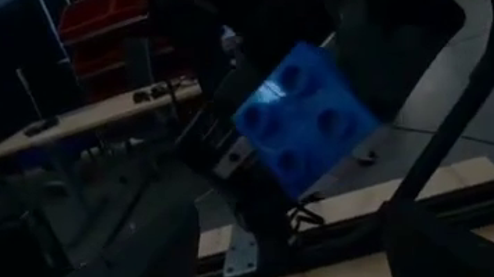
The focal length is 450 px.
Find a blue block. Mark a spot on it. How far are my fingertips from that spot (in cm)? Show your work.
Where the fingertips would meet: pixel (302, 223), depth ~ 11.0 cm
Blue block: pixel (303, 119), depth ~ 12.3 cm
Ahead = object depth - fingertip depth = 12.3 - 11.0 = 1.3 cm
Right of the fingertips ~ 0.1 cm
Down from the fingertips ~ -2.6 cm
Total distance = sqrt(ahead**2 + right**2 + down**2) = sqrt(1.3**2 + 0.1**2 + (-2.6)**2) = 2.9 cm
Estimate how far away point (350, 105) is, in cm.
11.8
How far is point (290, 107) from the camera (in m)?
0.124
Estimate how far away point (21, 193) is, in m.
3.651
